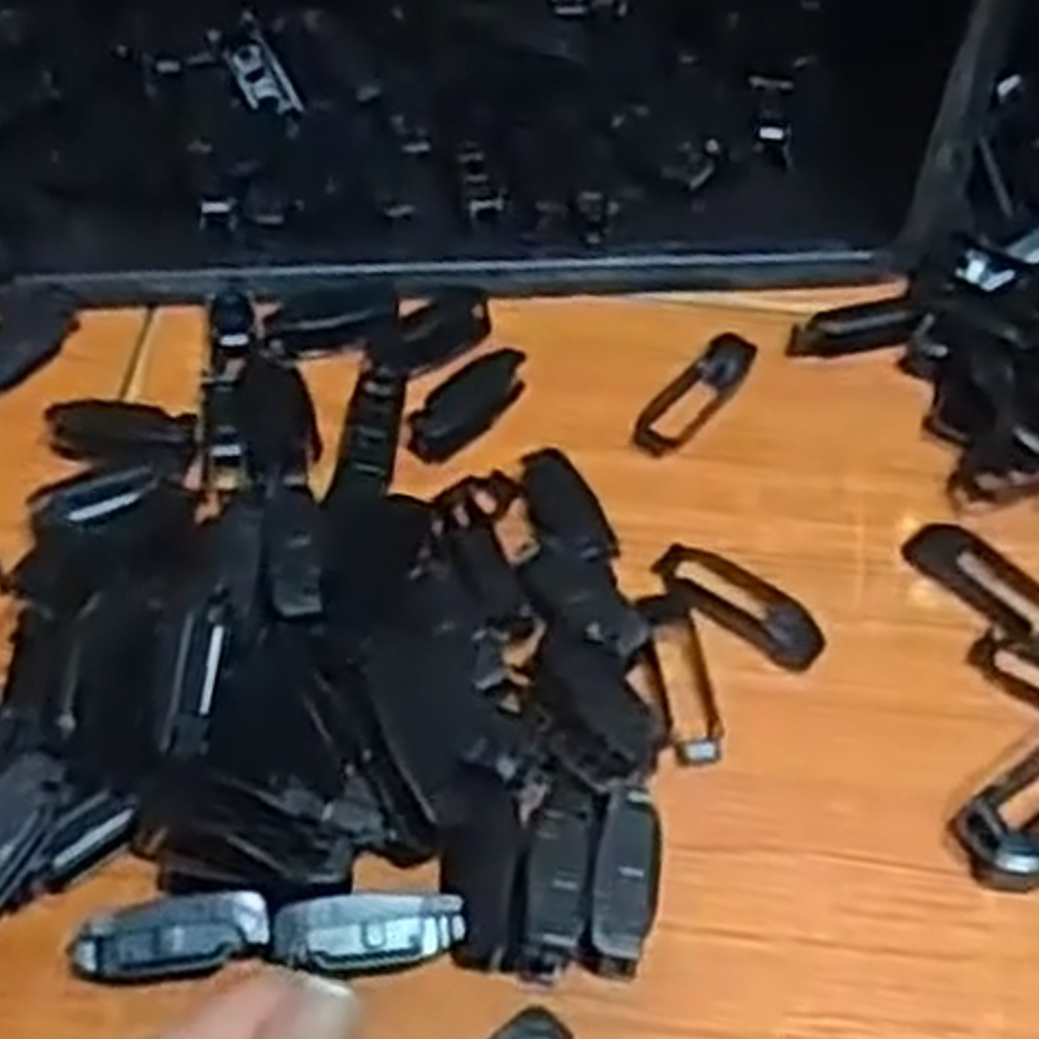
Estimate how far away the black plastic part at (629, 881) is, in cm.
42.2
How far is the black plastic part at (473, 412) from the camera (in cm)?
53.5
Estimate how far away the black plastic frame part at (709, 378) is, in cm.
54.5
